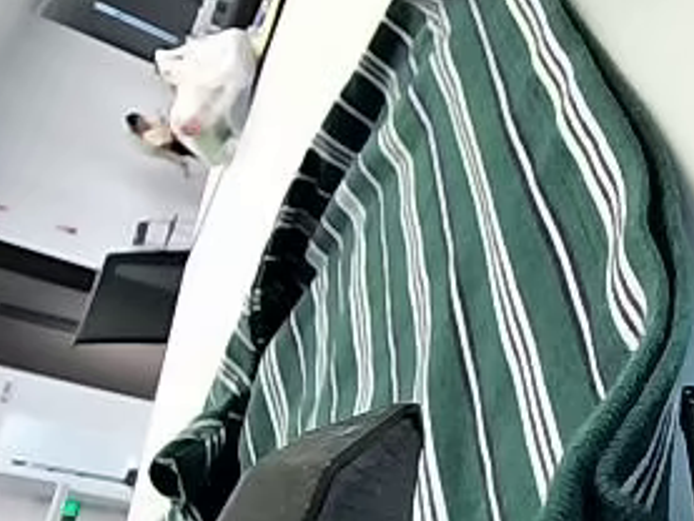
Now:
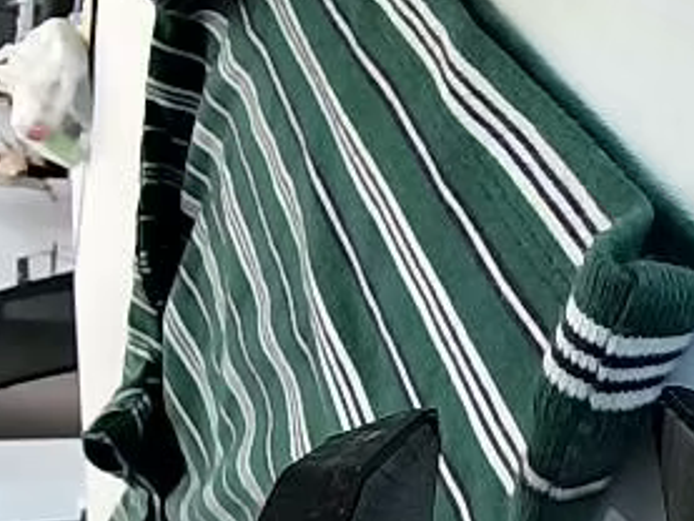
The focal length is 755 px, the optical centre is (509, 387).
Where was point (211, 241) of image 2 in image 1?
[328, 301]
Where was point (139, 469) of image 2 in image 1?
[195, 502]
